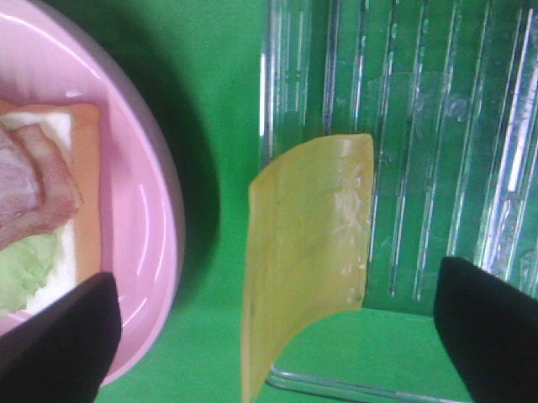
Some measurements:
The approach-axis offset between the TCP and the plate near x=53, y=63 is 9.4 cm.
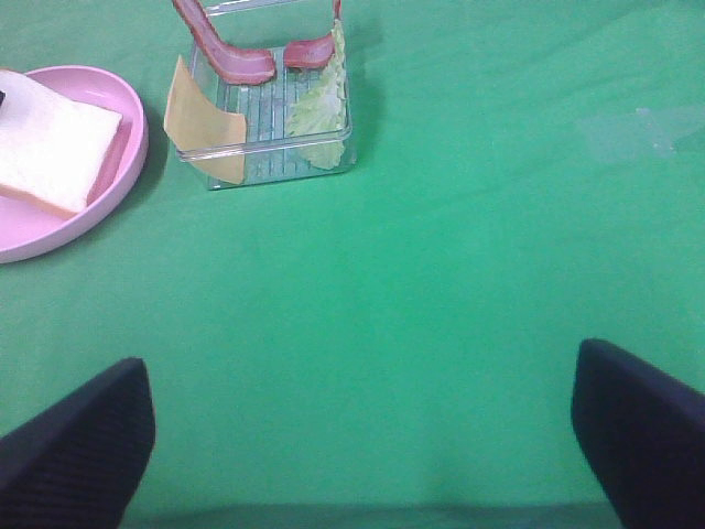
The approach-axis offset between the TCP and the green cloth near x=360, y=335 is 21.1 cm.
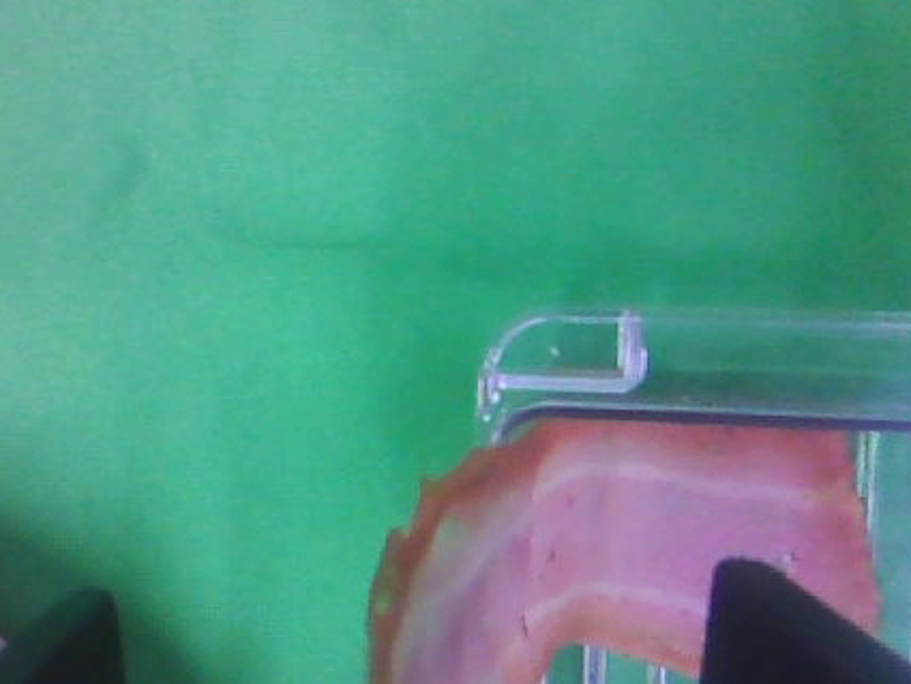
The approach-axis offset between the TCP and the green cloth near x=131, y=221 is 9.9 cm.
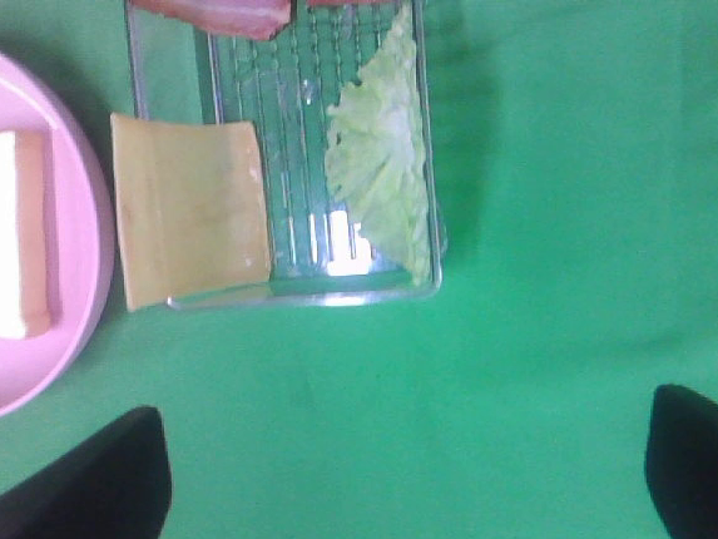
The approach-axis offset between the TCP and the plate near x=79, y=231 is 23.2 cm.
